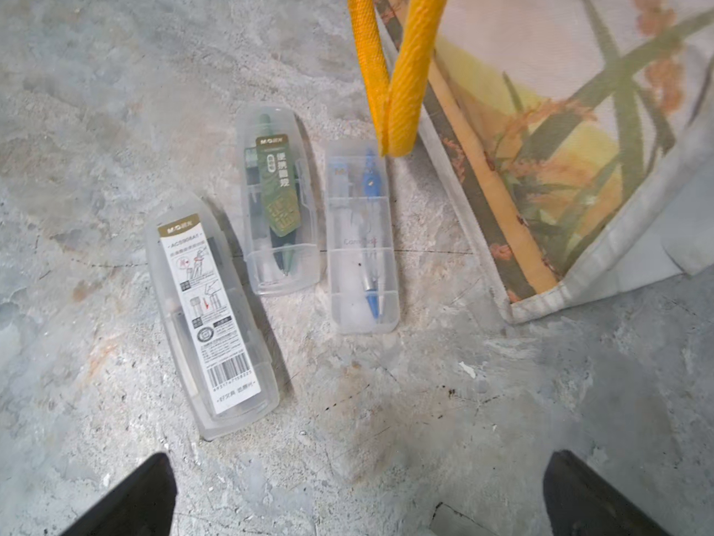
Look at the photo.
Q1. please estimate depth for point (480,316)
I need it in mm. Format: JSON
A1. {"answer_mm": 243}

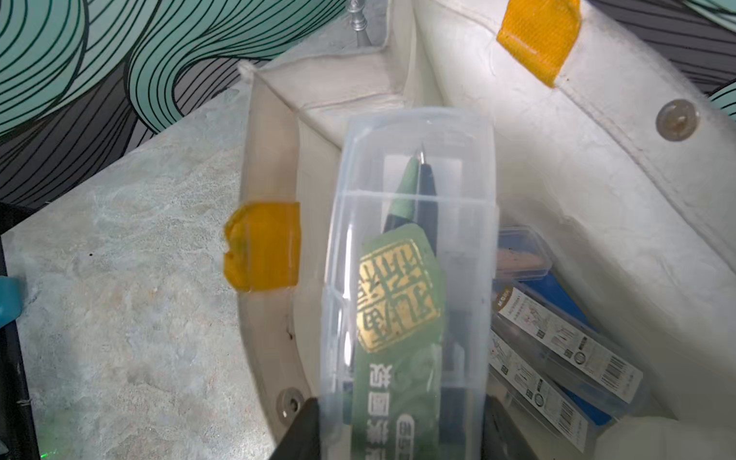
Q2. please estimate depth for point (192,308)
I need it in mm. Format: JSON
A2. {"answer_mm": 352}

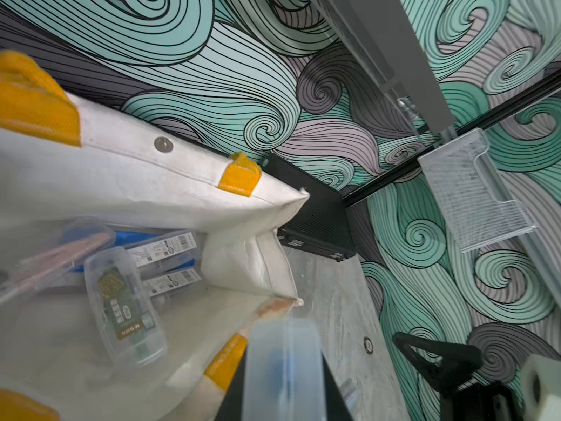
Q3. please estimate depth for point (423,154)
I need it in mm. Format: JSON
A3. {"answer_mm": 737}

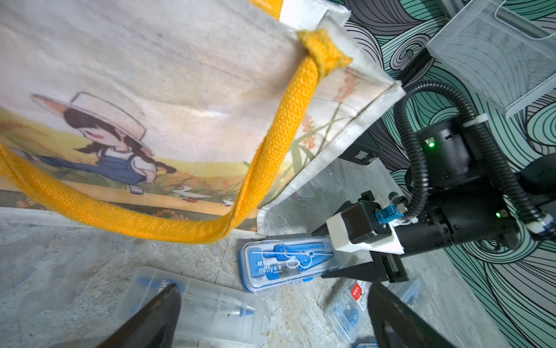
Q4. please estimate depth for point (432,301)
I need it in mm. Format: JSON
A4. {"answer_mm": 374}

